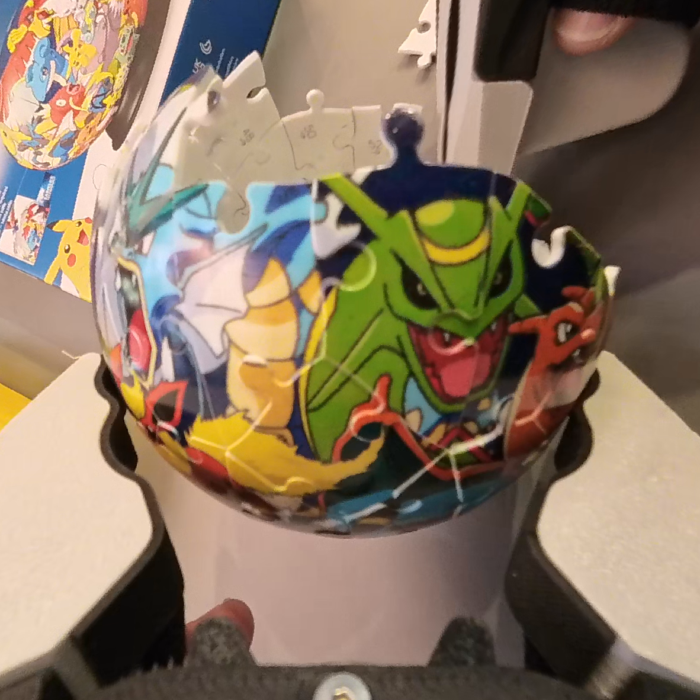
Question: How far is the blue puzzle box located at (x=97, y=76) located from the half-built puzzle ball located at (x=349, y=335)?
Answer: 0.247 m.

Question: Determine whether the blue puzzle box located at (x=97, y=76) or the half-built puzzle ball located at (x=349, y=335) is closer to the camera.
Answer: The half-built puzzle ball.

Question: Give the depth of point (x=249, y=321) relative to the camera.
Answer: 0.069 m.

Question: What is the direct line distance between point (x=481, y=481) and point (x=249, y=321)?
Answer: 0.050 m.

